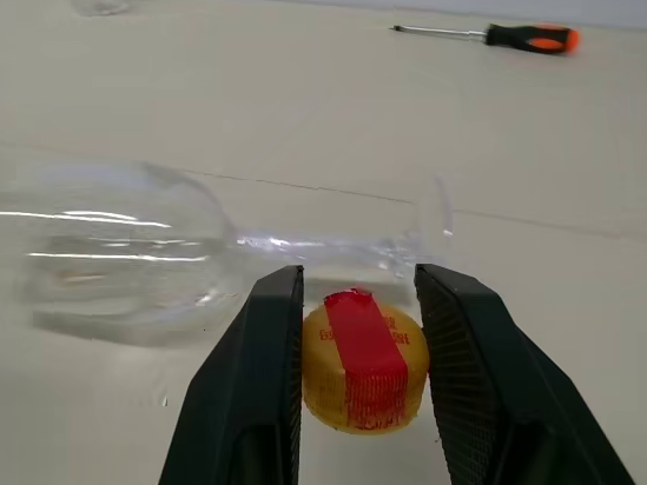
(1) How far into the scene is pixel x=328, y=393, counting from the camera in m? Digits only.
Solution: 0.081
(2) Say the depth of the yellow cap seen at x=364, y=359. Measure in m. Digits only.
Solution: 0.079
(3) Estimate how far from the lens pixel x=475, y=341 is. Measure in m. Digits only.
Solution: 0.069
(4) Find the depth of pixel x=327, y=363. Measure in m. Digits only.
Solution: 0.080
